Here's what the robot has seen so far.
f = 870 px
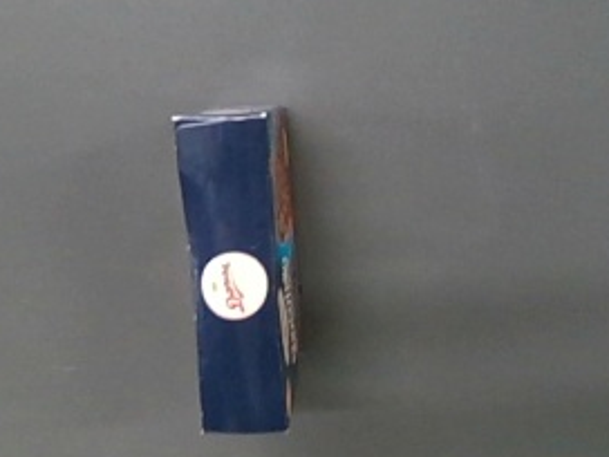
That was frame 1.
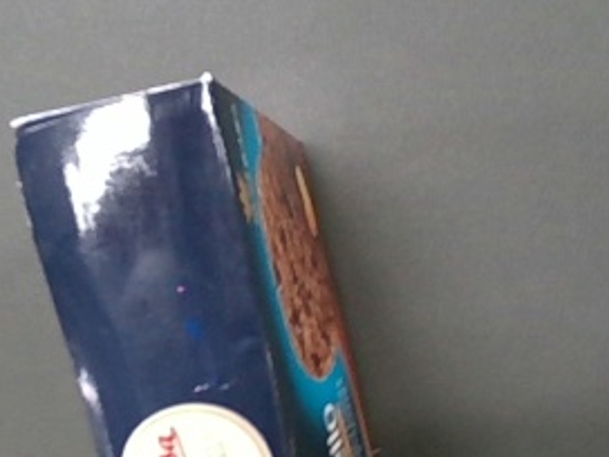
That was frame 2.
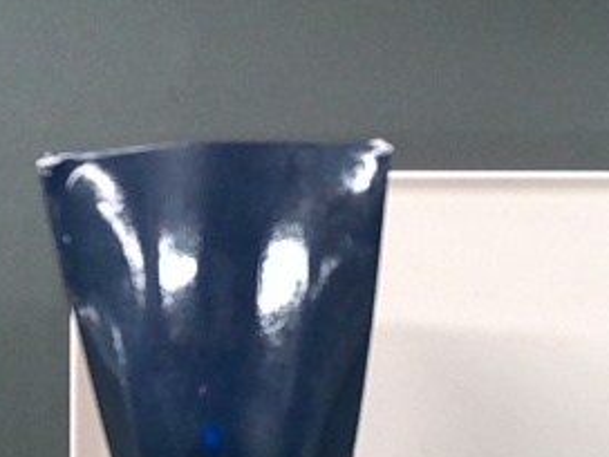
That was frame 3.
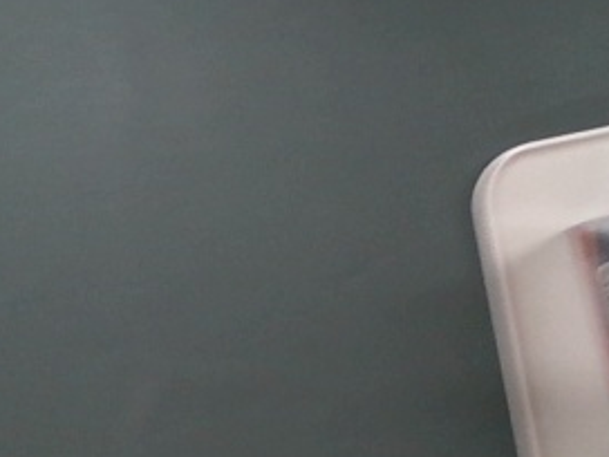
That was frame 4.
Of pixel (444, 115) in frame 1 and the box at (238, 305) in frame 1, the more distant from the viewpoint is pixel (444, 115) in frame 1.
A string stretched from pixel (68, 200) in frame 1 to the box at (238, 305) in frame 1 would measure 172 mm.
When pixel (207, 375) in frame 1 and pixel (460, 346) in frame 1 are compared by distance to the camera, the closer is pixel (207, 375) in frame 1.
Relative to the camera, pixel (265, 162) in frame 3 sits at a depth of 110 mm.
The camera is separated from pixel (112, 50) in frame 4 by 489 mm.
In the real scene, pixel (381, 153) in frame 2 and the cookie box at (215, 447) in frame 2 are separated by 150 mm, point to point.
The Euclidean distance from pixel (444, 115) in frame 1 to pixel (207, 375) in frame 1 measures 208 mm.
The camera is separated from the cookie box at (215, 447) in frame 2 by 157 mm.
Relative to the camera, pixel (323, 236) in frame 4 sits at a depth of 486 mm.
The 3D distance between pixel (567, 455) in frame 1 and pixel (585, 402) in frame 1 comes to 37 mm.
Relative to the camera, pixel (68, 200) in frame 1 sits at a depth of 519 mm.
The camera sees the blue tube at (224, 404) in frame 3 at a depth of 105 mm.
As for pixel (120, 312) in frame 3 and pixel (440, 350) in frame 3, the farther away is pixel (440, 350) in frame 3.
